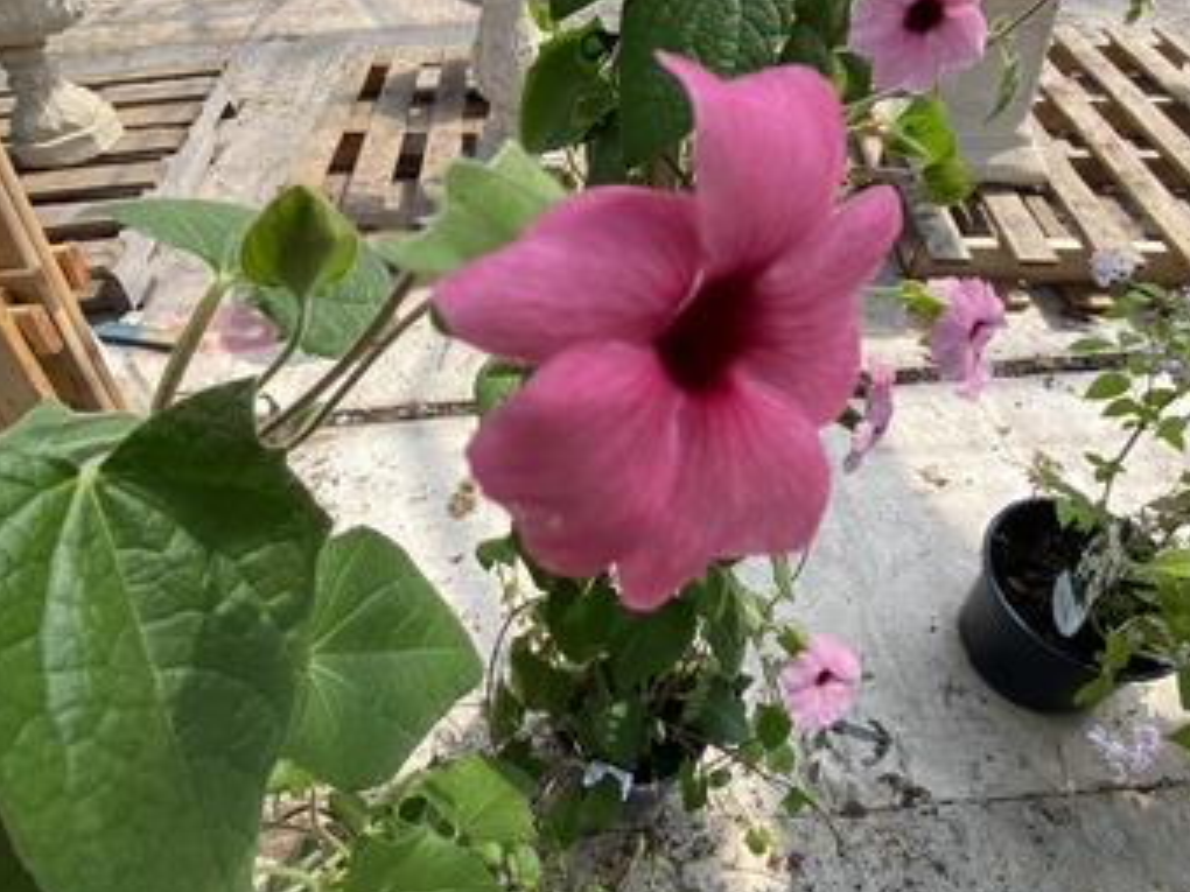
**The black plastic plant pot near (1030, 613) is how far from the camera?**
From the lens, the black plastic plant pot near (1030, 613) is about 1.19 metres away.

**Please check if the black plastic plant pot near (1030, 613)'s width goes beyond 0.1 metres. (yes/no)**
yes

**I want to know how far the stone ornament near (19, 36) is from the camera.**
From where the picture was taken, the stone ornament near (19, 36) is about 1.87 metres away.

